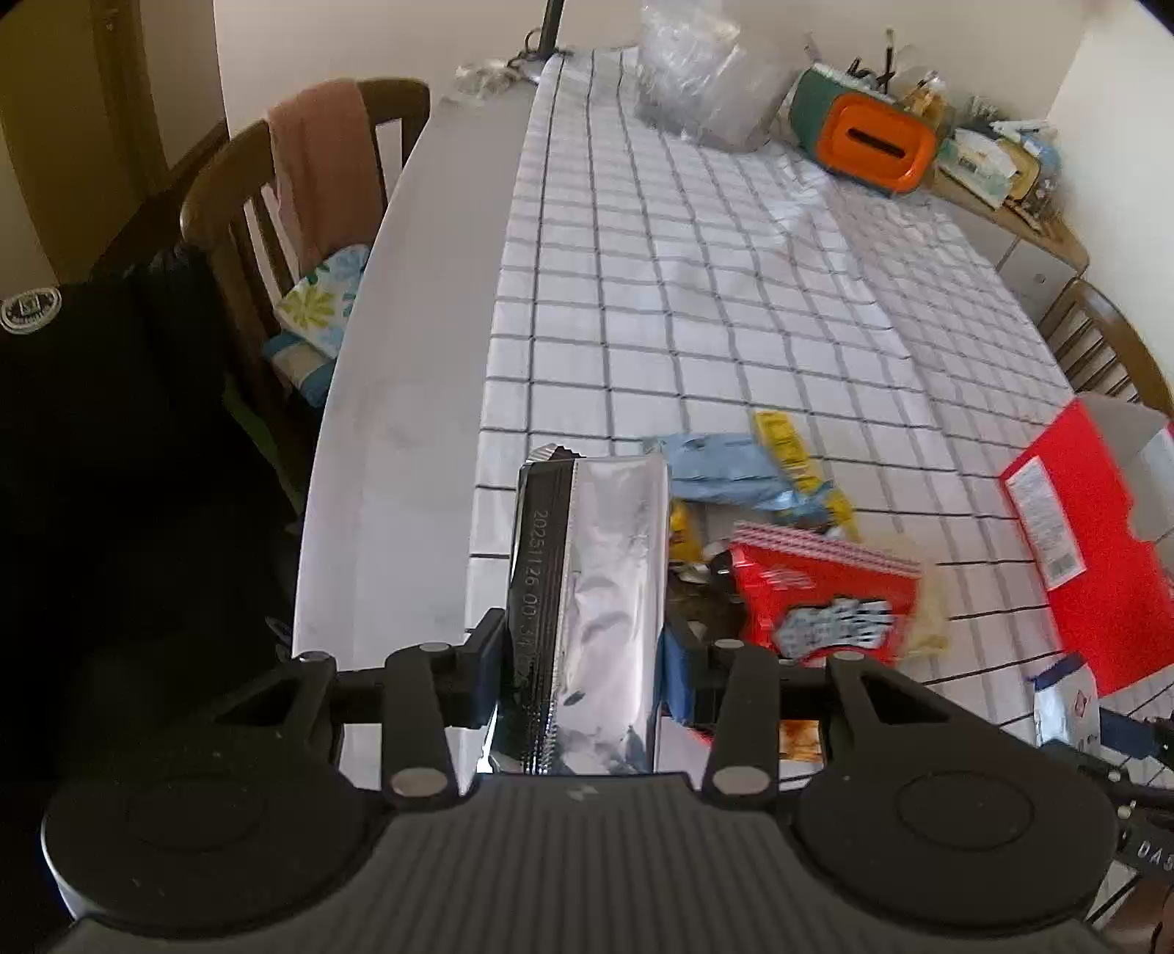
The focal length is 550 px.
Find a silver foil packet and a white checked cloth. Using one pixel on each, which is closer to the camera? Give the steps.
Silver foil packet: pixel (588, 568), depth ≈ 13.6 cm
White checked cloth: pixel (679, 286), depth ≈ 40.7 cm
Comparison: 13.6 < 40.7
Closer to the camera: silver foil packet
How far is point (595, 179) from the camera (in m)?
0.492
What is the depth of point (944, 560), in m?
0.310
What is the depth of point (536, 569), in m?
0.138
